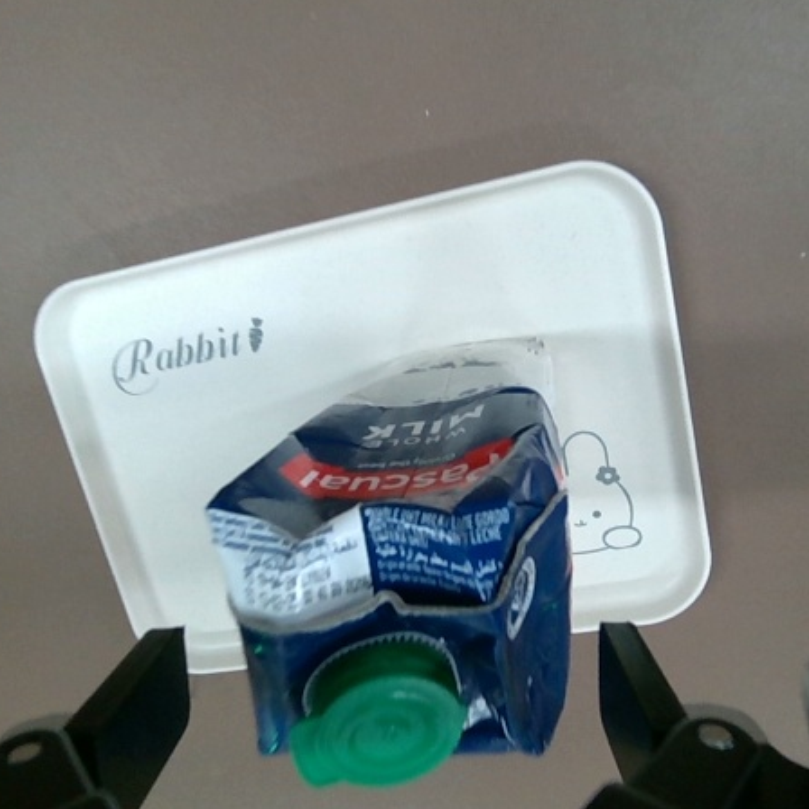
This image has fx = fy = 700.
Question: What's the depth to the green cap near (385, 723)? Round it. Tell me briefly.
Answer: Roughly 0.13 meters.

